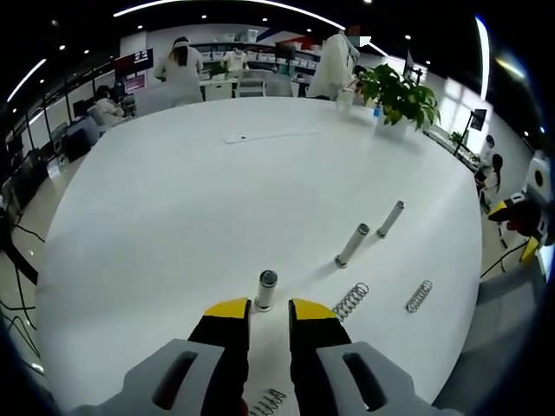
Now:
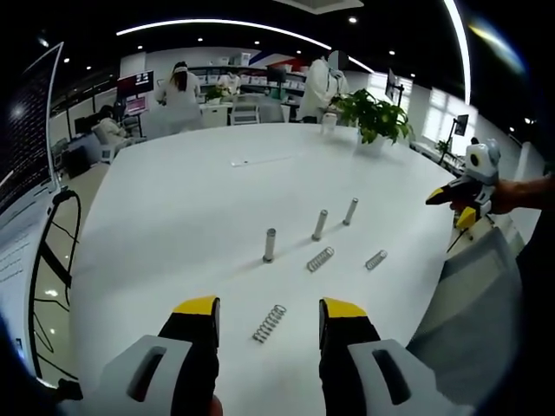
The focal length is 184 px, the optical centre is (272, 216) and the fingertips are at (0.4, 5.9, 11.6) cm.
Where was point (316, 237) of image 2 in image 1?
[343, 261]
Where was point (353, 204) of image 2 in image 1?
[397, 209]
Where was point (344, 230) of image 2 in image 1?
[379, 245]
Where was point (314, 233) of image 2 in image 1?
[340, 255]
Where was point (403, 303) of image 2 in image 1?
[445, 353]
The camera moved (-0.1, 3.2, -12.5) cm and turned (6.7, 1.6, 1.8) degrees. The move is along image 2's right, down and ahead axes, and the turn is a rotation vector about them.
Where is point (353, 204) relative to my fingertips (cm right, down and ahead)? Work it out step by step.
Same point in image 1: (397, 209)
Lens distortion: too large to triangulate
Estimated depth ≈ 31.7 cm
Right of the camera ≈ 14.9 cm
Down from the camera ≈ -2.3 cm
Offset = (right, down, depth) - fingertips = (14.9, -2.3, 31.7) - (0.4, 5.9, 11.6) = (14.5, -8.2, 20.1) cm
Between the fingers? no
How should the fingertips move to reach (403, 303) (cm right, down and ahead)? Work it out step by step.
Same point in image 1: (445, 353)
Lens distortion: too large to triangulate
Estimated depth ≈ 20.6 cm
Right of the camera ≈ 20.2 cm
Down from the camera ≈ 13.5 cm
Offset = (right, down, depth) - fingertips = (20.2, 13.5, 20.6) - (0.4, 5.9, 11.6) = (19.8, 7.6, 9.0) cm
Between the fingers? no
